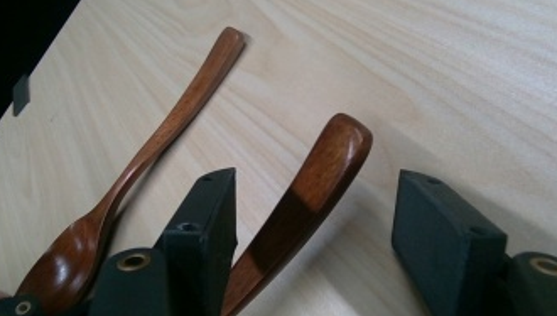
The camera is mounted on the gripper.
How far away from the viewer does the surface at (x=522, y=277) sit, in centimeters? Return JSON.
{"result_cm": 6.0}
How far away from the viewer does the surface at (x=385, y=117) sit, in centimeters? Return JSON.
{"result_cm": 12.3}
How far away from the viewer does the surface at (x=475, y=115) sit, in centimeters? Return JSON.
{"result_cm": 10.7}
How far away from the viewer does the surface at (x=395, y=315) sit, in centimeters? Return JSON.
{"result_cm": 10.0}
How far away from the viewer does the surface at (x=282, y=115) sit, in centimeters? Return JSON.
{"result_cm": 15.0}
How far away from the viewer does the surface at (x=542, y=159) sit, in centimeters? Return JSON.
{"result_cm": 9.4}
